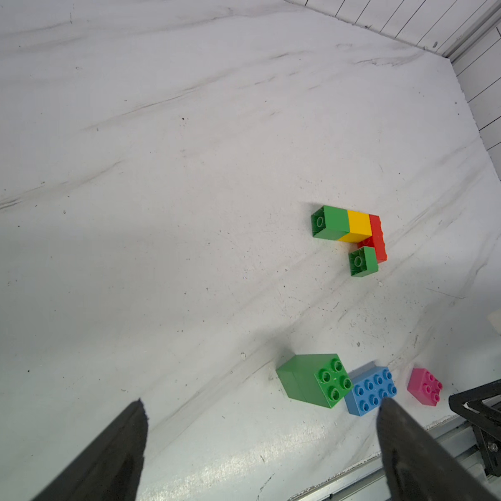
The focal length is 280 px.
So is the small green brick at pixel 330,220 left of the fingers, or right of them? Right.
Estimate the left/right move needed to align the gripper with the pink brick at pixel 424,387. 222mm right.
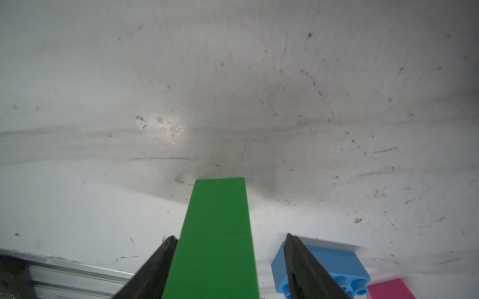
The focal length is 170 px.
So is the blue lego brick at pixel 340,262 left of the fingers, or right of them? Right.
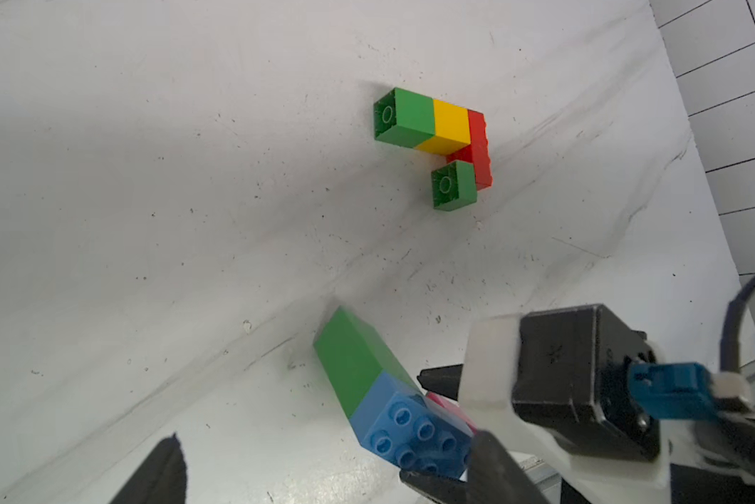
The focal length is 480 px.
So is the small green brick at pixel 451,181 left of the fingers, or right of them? Right.
